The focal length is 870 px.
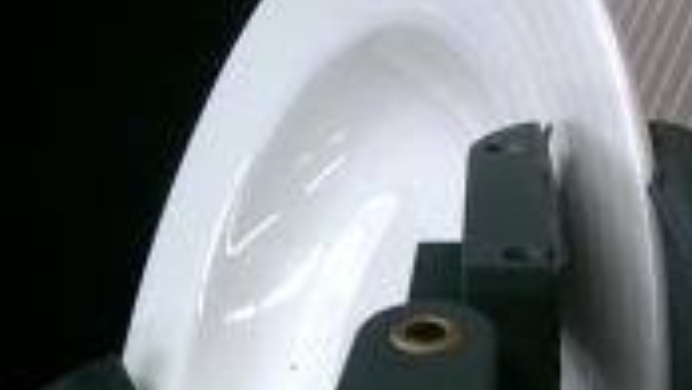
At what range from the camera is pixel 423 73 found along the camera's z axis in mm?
179

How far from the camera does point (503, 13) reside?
0.139 m

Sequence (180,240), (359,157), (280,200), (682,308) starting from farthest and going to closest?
(180,240) > (280,200) > (359,157) > (682,308)

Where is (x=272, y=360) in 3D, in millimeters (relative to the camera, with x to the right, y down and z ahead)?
(-17, 41, 229)

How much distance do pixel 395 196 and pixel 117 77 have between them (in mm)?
881

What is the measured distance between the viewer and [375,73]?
0.192 metres

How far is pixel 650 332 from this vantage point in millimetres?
77

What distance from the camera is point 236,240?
0.787ft

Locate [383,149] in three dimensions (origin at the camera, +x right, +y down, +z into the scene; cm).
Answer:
(0.9, -1.1, 19.9)

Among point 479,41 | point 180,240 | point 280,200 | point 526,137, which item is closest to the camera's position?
point 526,137

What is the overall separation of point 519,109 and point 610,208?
0.046 m

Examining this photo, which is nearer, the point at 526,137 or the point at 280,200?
the point at 526,137

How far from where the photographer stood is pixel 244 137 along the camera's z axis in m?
0.234

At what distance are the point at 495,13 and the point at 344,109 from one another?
67 millimetres

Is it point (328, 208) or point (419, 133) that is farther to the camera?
point (328, 208)

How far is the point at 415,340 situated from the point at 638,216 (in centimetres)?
2.8

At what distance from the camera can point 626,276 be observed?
3.27 inches

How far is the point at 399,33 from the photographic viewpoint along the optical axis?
179mm

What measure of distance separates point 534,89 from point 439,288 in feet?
0.155

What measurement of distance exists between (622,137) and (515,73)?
47mm

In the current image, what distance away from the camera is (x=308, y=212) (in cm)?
22.3

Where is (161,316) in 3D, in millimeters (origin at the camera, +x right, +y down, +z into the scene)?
(-49, 33, 253)

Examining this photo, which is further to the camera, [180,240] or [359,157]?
[180,240]
